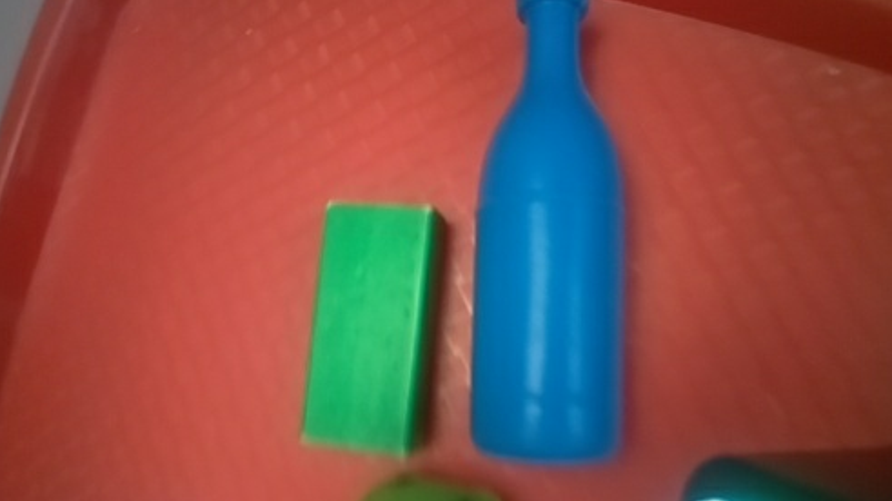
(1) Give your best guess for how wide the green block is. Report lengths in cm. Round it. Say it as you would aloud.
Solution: three centimetres
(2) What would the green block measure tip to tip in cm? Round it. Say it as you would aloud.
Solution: six centimetres
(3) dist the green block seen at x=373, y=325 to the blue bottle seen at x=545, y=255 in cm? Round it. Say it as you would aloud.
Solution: four centimetres
